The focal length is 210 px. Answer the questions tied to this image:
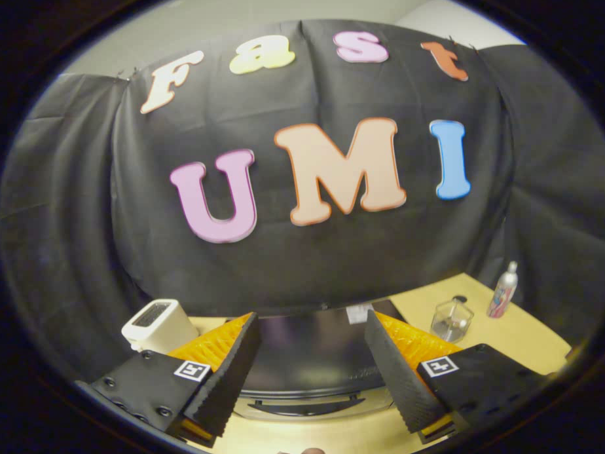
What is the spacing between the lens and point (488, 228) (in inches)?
24.73

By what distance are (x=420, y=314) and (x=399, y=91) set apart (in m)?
0.802

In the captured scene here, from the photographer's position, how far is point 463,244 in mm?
631

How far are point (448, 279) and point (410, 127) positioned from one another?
63.4 cm

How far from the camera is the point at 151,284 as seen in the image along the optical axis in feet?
2.226

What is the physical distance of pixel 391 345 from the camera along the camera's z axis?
8.4cm

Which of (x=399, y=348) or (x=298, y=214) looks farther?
(x=298, y=214)

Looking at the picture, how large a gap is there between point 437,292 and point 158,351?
835 millimetres

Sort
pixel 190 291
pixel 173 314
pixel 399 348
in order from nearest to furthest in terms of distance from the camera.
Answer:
pixel 399 348 < pixel 173 314 < pixel 190 291

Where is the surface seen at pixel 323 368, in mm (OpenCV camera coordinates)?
(36, 325, 340)

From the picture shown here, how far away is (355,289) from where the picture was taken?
66.8 cm

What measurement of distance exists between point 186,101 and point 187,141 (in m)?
0.189

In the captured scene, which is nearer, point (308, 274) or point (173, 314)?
point (173, 314)

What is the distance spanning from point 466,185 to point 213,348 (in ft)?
2.700

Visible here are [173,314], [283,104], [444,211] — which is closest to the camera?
[173,314]

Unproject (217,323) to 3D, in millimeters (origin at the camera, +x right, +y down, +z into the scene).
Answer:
(-306, 388, 644)

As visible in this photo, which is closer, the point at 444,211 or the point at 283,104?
the point at 283,104

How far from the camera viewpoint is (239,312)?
0.695 metres

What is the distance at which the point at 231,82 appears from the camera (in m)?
0.520

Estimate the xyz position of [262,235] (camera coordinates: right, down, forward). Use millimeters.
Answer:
(-117, 28, 625)

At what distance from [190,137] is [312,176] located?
425 millimetres

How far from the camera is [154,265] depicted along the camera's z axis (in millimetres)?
660

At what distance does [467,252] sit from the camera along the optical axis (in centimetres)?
64.2
